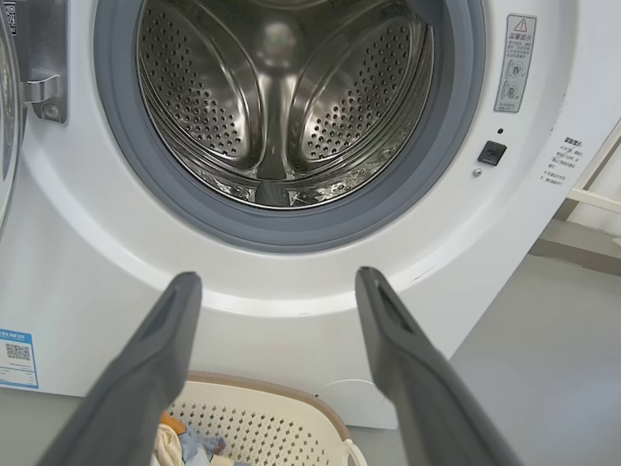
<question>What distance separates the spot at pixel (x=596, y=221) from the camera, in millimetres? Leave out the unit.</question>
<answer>1486</answer>
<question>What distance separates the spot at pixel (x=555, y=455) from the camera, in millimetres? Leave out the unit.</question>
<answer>712</answer>
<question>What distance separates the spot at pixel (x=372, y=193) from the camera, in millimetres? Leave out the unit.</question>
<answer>431</answer>
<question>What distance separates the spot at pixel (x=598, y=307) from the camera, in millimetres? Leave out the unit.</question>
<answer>1206</answer>
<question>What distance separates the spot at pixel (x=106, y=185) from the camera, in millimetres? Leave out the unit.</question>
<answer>356</answer>
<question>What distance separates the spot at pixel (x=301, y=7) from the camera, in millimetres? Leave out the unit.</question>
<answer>564</answer>
